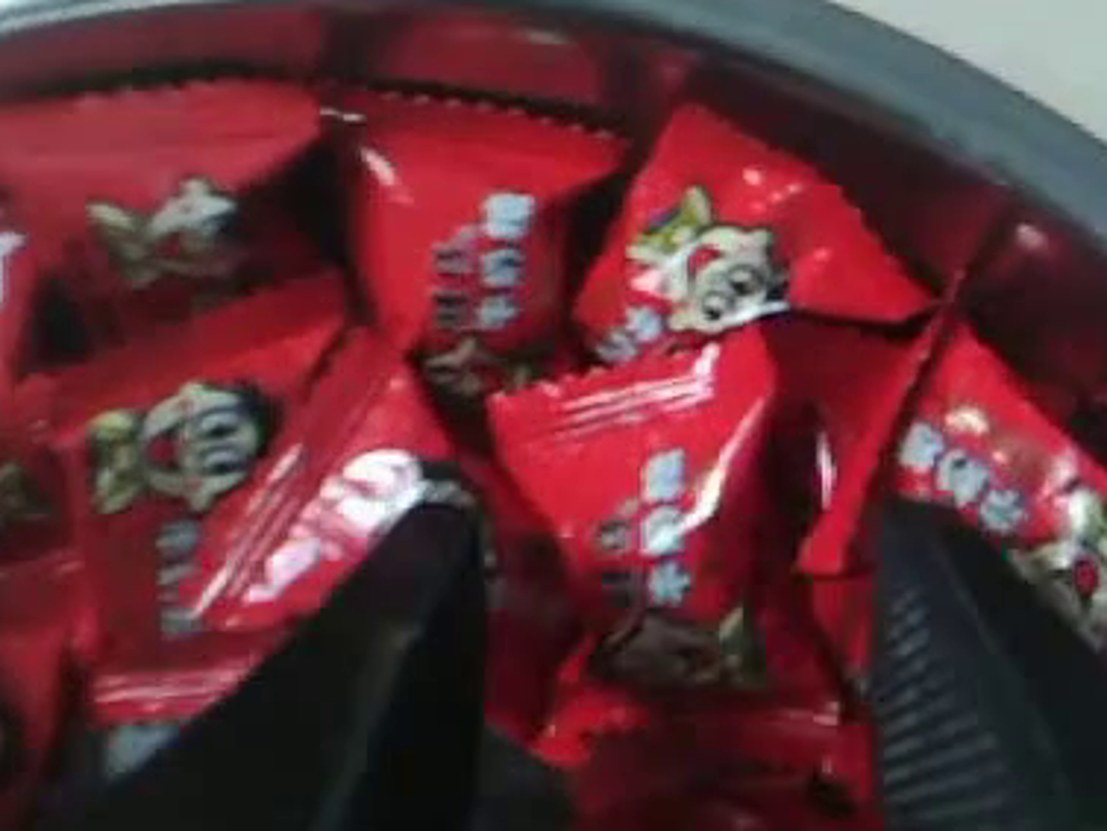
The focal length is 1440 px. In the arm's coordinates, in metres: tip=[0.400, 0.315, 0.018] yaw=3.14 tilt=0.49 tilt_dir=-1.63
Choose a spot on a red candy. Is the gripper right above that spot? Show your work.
Red candy: at (139, 183)
Where the gripper would land: (681, 593)
Offset right in the picture ~ -0.047 m
Offset up in the picture ~ 0.034 m
Picture right, in the arm's axes = (cos(yaw), sin(yaw)) = (cos(3.14), sin(3.14)) = (-1.000, 0.002)
Picture up, in the arm's axes = (-sin(yaw), cos(yaw)) = (-0.002, -1.000)
Move = offset right * picture right + offset up * picture up = -0.047 * (-1.000, 0.002) + 0.034 * (-0.002, -1.000) = (0.047, -0.034) m
Goal = tip + move = (0.400, 0.315) + (0.047, -0.034) = (0.447, 0.281) m
Distance to move = sqrt(0.047**2 + (-0.034)**2) = 0.058 m
Lined up (within 0.02 m)? 0.058 >= 0.02, so no
